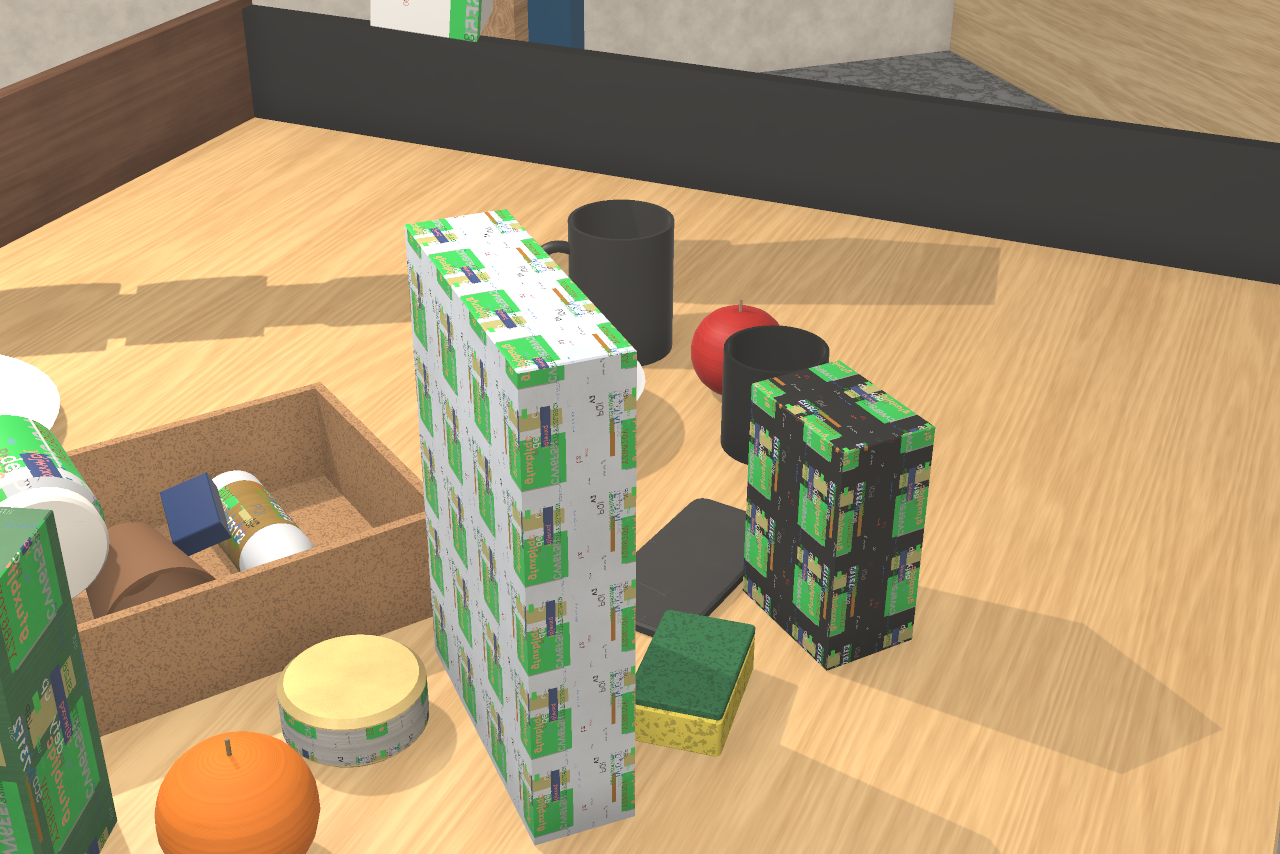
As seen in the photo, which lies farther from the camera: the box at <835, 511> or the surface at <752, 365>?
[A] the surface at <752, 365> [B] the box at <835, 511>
A
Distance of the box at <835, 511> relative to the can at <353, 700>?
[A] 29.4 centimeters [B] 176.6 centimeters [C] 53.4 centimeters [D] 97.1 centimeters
A
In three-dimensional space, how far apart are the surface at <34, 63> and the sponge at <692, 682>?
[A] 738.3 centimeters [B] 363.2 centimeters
B
